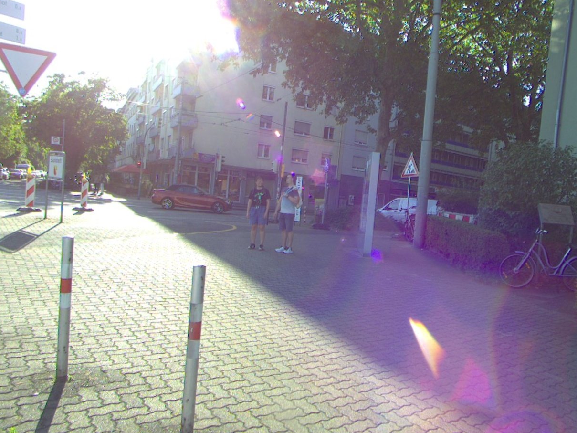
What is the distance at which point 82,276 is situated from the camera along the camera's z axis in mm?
6859

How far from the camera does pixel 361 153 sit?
171 ft

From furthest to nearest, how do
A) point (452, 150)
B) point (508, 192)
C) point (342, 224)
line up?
point (452, 150) > point (342, 224) > point (508, 192)

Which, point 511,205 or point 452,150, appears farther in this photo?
point 452,150

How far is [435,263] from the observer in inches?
435

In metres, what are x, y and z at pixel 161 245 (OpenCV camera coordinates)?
(-2.73, 0.61, 10.46)

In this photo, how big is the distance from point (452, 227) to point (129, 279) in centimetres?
722

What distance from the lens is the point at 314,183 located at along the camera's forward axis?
162 feet

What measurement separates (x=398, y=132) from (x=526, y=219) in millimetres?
15098

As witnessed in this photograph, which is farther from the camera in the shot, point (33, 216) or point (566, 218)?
point (33, 216)

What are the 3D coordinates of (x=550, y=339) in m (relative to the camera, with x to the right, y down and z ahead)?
(3.04, 1.38, 5.23)

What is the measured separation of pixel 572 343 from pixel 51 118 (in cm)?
4360

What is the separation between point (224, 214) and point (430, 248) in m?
16.0

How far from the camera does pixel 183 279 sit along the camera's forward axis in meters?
7.06

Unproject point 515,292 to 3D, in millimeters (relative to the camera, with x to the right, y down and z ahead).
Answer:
(4061, 1305, 8096)

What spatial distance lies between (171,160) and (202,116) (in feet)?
17.1

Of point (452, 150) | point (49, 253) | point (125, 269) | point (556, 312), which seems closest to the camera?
point (556, 312)

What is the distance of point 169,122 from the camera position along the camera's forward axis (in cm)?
4810

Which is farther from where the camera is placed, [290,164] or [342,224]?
[290,164]

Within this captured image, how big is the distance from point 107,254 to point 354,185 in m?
44.5

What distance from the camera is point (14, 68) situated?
735 cm

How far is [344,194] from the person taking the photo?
2013 inches

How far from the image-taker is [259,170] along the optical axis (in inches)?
1840
